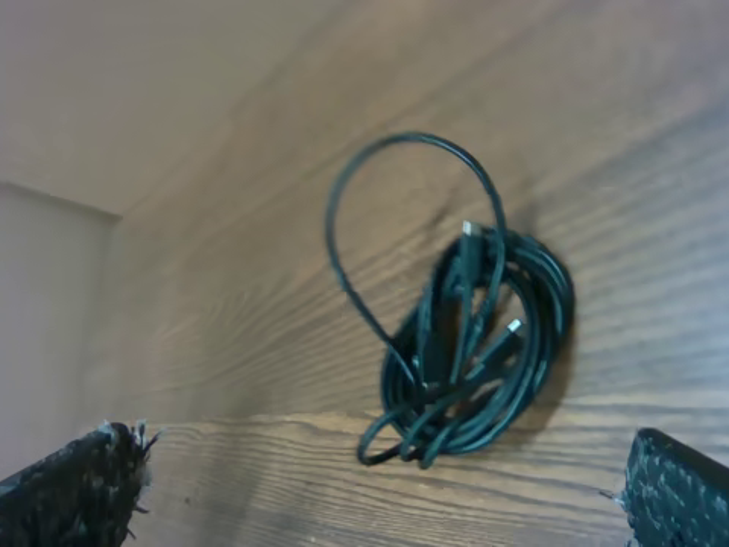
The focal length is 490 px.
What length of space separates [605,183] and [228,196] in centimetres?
44.1

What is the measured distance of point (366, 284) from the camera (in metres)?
0.35

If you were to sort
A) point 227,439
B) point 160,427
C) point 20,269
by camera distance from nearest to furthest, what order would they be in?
point 227,439
point 160,427
point 20,269

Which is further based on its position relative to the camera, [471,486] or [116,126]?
[116,126]

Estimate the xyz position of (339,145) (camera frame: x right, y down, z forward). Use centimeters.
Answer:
(-2.1, -10.8, 41.7)

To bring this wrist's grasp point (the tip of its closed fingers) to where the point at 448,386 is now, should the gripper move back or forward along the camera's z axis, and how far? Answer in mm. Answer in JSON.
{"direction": "forward", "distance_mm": 151}

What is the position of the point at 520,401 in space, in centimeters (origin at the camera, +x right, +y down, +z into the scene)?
(6.7, 5.5, 20.9)

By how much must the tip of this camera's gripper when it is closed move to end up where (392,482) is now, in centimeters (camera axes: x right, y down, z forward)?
(1.2, 9.2, 20.2)

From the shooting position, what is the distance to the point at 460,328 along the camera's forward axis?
0.869 feet

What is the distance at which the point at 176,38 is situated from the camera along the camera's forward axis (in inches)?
20.35

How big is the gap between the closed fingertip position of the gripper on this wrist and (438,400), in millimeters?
154

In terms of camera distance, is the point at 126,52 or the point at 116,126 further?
the point at 116,126

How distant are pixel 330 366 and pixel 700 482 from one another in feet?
1.00

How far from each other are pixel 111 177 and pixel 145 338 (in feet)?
0.92

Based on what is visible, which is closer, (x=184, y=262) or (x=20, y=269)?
(x=184, y=262)

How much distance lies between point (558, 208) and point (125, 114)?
58.9 cm

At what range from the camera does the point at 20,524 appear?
0.07 m

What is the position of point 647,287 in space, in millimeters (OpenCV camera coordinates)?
(123, 6, 207)

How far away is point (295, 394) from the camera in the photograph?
392mm

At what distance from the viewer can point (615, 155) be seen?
0.23m

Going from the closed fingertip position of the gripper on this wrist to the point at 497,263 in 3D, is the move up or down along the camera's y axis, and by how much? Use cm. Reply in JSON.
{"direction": "up", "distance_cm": 3.9}

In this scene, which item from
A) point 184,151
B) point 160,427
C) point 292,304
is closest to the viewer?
point 292,304

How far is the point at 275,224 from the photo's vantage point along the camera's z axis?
0.48 meters

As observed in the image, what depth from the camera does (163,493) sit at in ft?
1.80

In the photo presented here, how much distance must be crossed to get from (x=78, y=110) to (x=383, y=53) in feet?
1.48

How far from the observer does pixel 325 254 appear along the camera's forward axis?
0.40 metres

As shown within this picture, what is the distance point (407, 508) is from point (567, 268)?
16.4 cm
